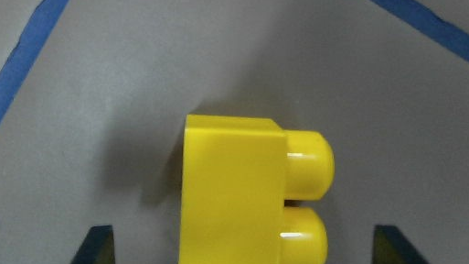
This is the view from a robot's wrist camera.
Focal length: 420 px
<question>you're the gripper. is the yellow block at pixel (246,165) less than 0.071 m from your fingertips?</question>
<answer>Yes.</answer>
